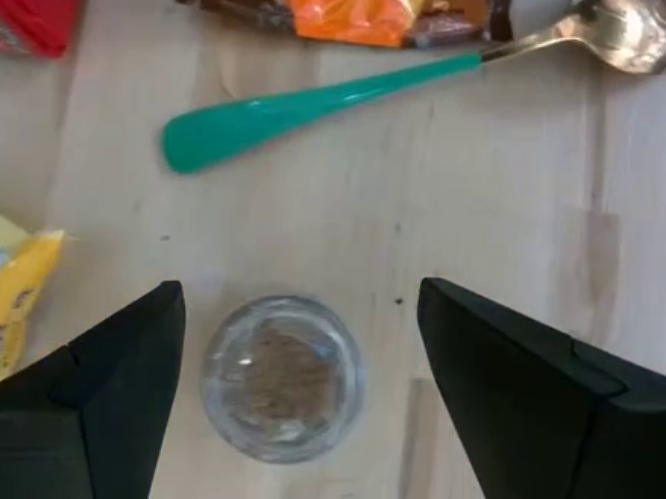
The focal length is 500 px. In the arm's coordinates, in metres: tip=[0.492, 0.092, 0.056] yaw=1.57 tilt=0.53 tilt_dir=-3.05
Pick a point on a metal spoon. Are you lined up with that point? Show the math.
Metal spoon: pixel (630, 18)
Spot straight below the gripper: (307, 308)
Gap right in the image ≈ 0.111 m
Gap up in the image ≈ 0.096 m
Image right, in the arm's axes = (cos(yaw), sin(yaw)) = (cos(1.57), sin(1.57)) = (0.001, 1.000)
Image up, in the arm's axes = (-sin(yaw), cos(yaw)) = (-1.000, 0.001)
Move = gap right × image right + gap up × image up = 0.111 × (0.001, 1.000) + 0.096 × (-1.000, 0.001) = (-0.096, 0.111) m
Goal = tip + move = (0.492, 0.092) + (-0.096, 0.111) = (0.396, 0.203) m
Length of the move = √((-0.096)² + 0.111²) = 0.147 m
Lined up (within 0.02 m)? 0.147 ≥ 0.02, so no
